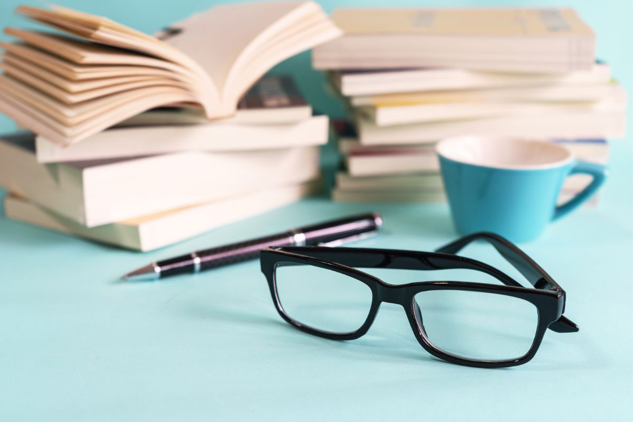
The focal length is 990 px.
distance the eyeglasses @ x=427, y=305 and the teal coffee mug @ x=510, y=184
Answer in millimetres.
Approx. 91 mm

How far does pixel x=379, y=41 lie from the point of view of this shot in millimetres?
Approx. 571 mm

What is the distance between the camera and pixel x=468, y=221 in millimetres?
Approx. 545 mm

